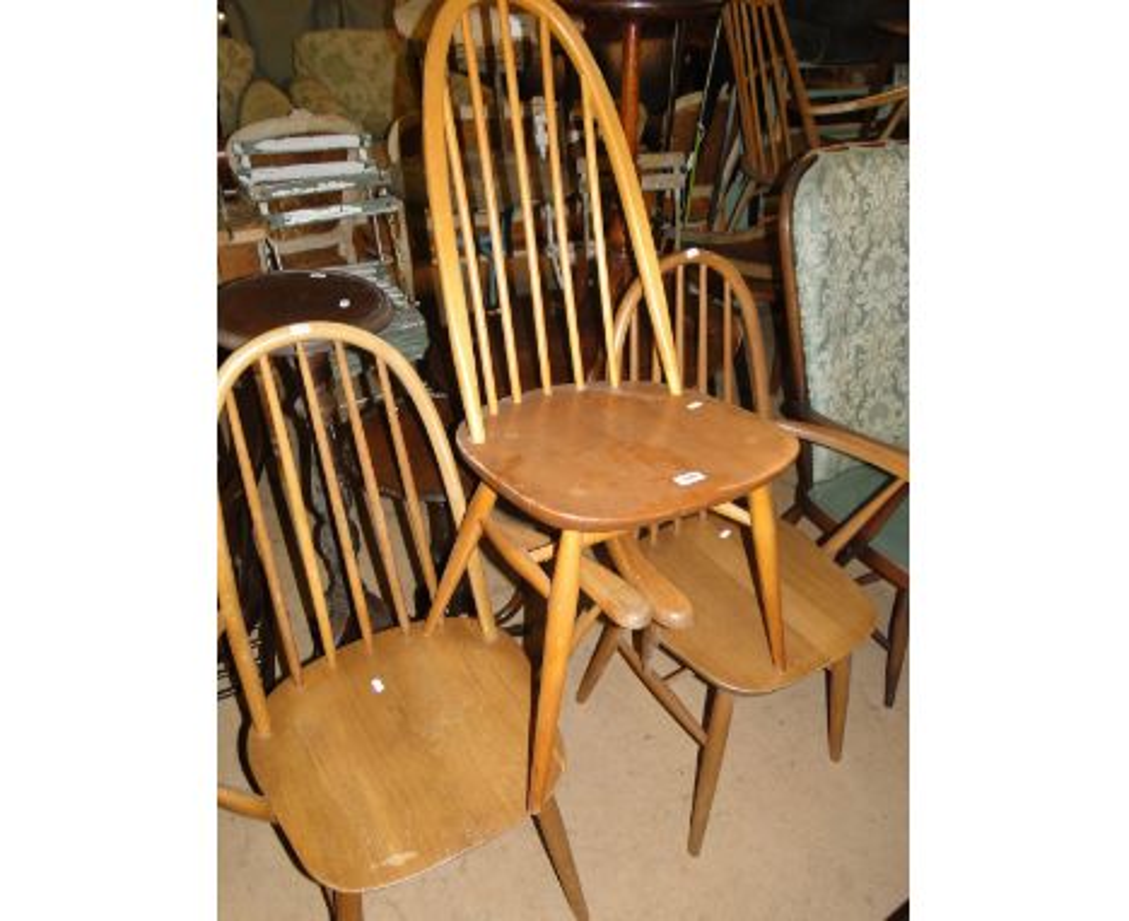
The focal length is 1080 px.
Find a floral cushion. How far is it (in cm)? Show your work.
Pixel: (855, 292)
Edge pixels: (852, 148), (855, 464)
Span in pixels = √((855 − 852)² + (464 − 148)²) = 316 px
True span ≈ 49.2 cm
Distance = focal length × true span / span in pixels = 1080 × 49.2 / 316 = 168.2 cm
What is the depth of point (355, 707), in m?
1.35
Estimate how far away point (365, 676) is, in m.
1.39
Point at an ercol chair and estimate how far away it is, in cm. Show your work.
Pixel: (722, 546)
Edge pixels: (698, 849), (712, 256)
Span in pixels = √((712 − 698)² + (849 − 256)²) = 593 px
True span ≈ 85.8 cm
Distance = focal length × true span / span in pixels = 1080 × 85.8 / 593 = 156.3 cm
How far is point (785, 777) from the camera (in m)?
1.76
